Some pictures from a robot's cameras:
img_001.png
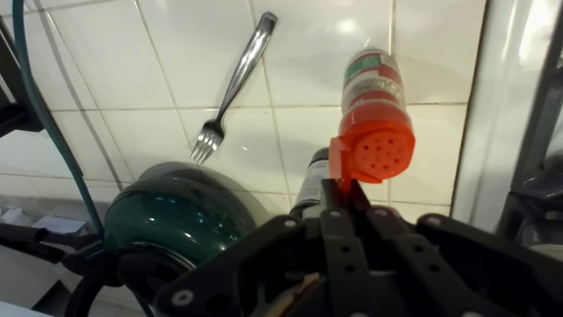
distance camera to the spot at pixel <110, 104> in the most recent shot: 15 inches
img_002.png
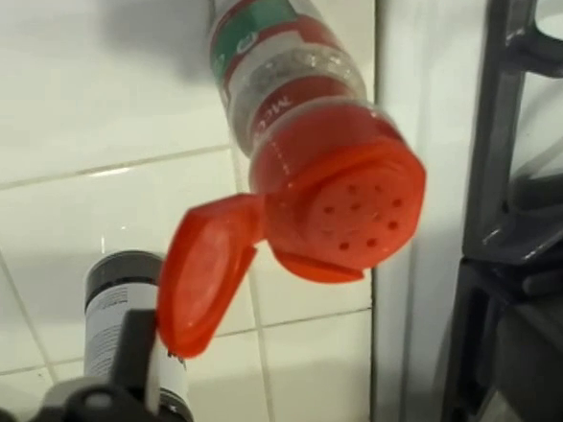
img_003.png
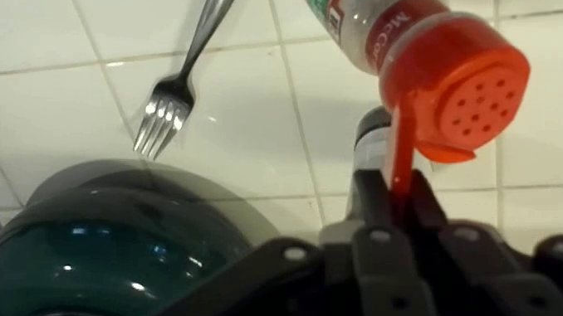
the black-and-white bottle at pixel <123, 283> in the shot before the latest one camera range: 12 inches
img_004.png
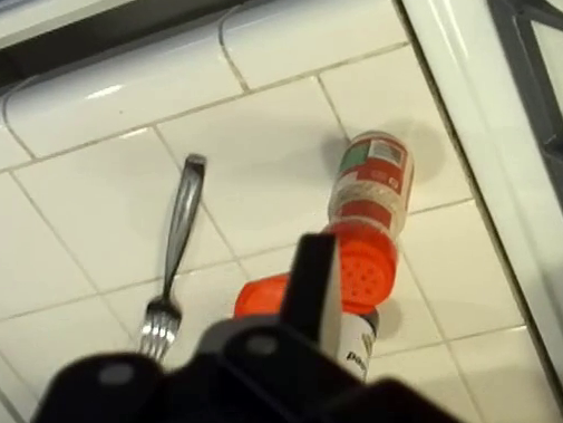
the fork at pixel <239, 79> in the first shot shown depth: 12 inches
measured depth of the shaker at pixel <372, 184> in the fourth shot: 17 inches
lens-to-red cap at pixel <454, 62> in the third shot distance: 7 inches
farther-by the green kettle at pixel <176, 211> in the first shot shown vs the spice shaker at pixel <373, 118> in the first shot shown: 8 inches
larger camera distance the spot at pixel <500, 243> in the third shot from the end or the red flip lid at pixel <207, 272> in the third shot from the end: the spot at pixel <500, 243> in the third shot from the end
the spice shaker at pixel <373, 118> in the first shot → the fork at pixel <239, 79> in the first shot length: 7 inches
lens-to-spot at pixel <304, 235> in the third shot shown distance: 16 inches
